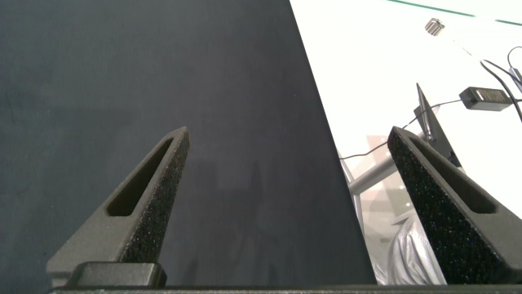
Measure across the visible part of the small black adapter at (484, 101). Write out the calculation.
Physical size ≈ 5.4 cm
Edges: (484, 109), (486, 88)
Size in pixels = √((486 - 484)² + (109 - 88)²) = 21 px
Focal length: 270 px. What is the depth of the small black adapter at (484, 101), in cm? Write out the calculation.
Distance from the camera = focal length · physical size / size in pixels = 270 · 5.4 / 21 = 69.4 cm
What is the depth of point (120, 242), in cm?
6.9
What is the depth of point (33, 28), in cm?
43.1
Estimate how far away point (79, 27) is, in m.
0.46
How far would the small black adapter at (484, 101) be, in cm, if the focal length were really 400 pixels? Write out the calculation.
Distance from the camera = focal length · physical size / size in pixels = 400 · 5.4 / 21 = 102.9 cm
